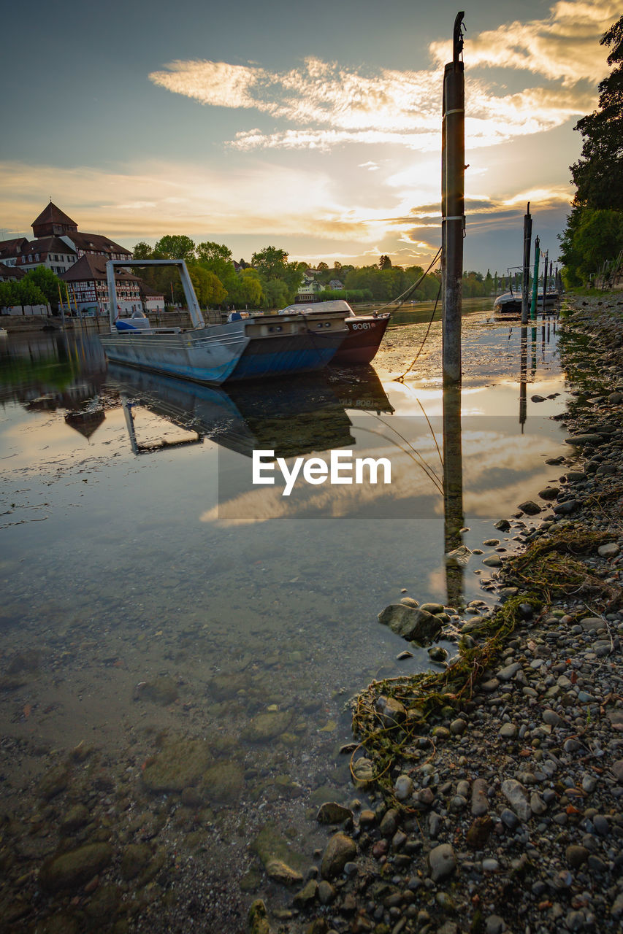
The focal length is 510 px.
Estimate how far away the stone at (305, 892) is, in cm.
188.4
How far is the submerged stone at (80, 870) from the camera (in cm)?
214.3
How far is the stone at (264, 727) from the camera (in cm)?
273.4
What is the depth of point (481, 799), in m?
2.031
